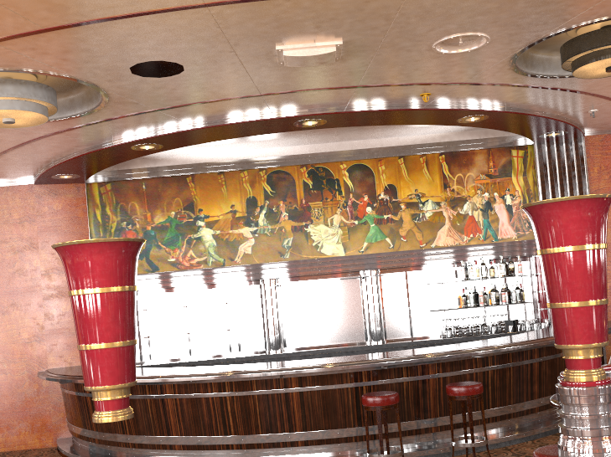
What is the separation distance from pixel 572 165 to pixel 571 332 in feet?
25.2

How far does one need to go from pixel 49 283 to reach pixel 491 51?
6.67 meters

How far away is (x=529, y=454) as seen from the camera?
7068 mm

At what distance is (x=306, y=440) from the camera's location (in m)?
7.28

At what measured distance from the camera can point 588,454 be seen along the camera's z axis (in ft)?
9.62

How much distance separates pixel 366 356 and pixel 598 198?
15.6ft

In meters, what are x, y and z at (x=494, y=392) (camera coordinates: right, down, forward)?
(1.98, 1.72, 7.66)

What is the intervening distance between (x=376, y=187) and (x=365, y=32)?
4991 mm

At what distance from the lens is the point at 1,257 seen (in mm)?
10064

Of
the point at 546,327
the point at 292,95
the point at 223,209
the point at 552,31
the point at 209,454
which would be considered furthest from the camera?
the point at 223,209

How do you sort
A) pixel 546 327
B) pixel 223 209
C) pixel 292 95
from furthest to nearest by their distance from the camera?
1. pixel 223 209
2. pixel 546 327
3. pixel 292 95

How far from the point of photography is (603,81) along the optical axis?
7541 mm

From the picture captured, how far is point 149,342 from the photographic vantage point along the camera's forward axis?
10423 millimetres

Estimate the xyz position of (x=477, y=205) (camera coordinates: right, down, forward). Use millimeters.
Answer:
(2396, -318, 10370)

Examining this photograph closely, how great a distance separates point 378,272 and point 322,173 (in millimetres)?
1587

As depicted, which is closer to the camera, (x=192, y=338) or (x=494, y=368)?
(x=494, y=368)

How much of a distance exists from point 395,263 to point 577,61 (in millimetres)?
4506

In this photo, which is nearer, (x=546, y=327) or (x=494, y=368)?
(x=494, y=368)

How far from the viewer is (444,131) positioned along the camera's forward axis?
407 inches

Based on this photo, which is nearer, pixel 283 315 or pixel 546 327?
pixel 546 327

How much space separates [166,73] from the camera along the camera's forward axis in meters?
6.97

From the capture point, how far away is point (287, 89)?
686 centimetres

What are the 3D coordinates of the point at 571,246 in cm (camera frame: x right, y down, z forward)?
(108, 7, 300)
